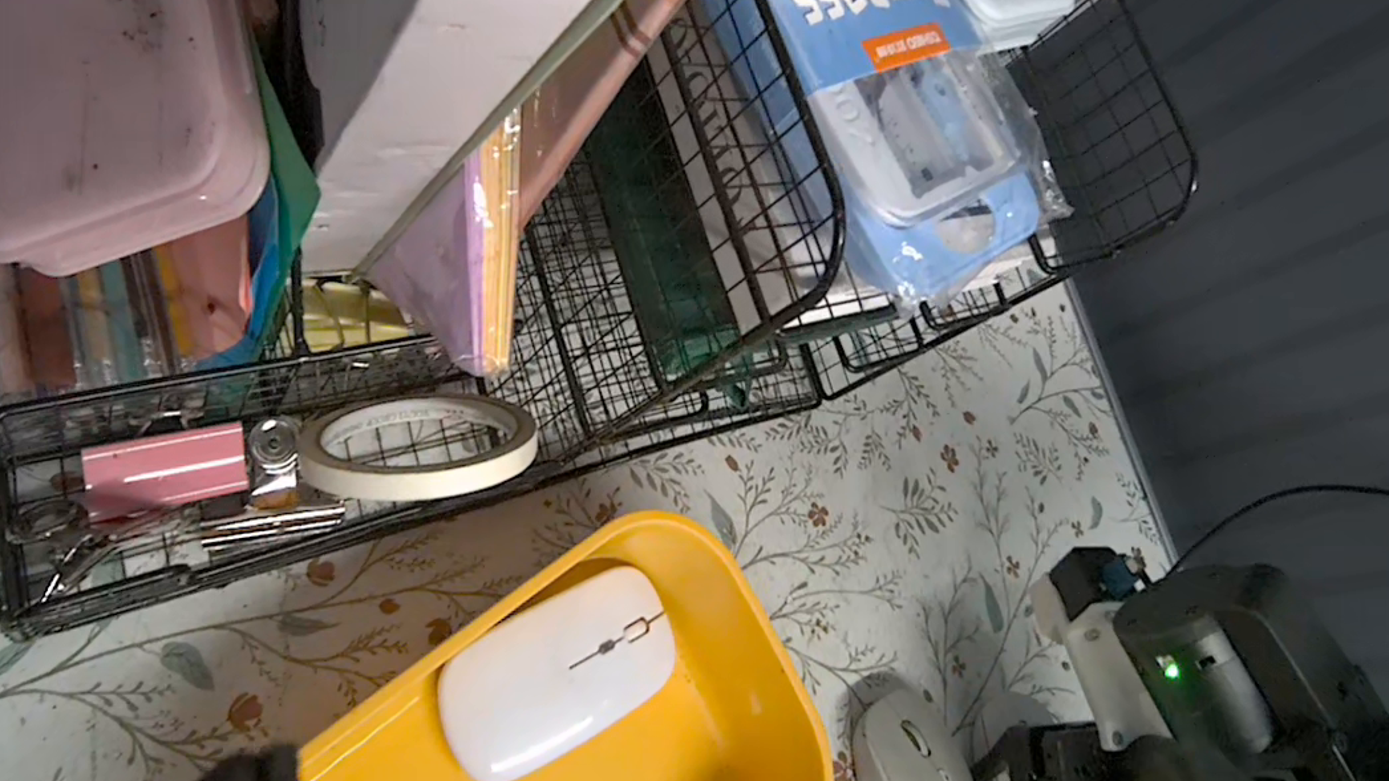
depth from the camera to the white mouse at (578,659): 15.0 in.
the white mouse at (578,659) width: 2.2 in.
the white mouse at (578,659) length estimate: 4.0 in.
